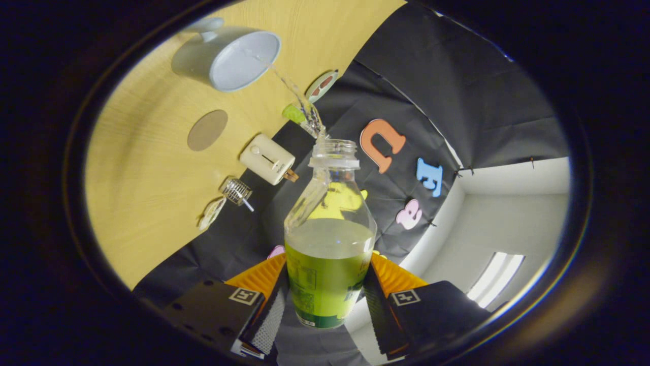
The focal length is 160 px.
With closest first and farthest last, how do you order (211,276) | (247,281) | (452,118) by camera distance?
1. (247,281)
2. (211,276)
3. (452,118)

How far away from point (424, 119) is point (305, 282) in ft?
4.303

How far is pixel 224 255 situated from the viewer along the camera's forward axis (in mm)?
738

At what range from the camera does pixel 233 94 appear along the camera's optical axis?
0.768 feet

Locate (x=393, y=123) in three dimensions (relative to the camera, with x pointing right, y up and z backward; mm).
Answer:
(405, 459, -912)

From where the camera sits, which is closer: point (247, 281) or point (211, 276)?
point (247, 281)

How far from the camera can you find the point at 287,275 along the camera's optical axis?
0.104 m

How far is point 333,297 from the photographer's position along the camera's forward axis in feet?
0.287

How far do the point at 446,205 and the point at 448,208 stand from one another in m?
0.077

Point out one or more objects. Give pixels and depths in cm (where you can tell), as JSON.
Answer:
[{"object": "wooden table", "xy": [147, 167]}, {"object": "cream toaster-like box", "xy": [267, 158]}, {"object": "thin clear stream", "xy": [296, 96]}, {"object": "bottle", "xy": [329, 238], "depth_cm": 8.5}, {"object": "cup", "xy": [228, 59]}]

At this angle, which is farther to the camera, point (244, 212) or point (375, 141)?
point (375, 141)

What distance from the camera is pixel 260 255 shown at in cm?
81.8

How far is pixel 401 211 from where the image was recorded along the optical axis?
1078 mm

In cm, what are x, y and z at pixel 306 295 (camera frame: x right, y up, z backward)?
(-1.7, -9.0, -9.1)

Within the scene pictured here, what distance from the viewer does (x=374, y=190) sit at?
38.74 inches

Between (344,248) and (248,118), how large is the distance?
0.447 metres

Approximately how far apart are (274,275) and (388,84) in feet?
3.969

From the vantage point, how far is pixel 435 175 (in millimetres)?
1126
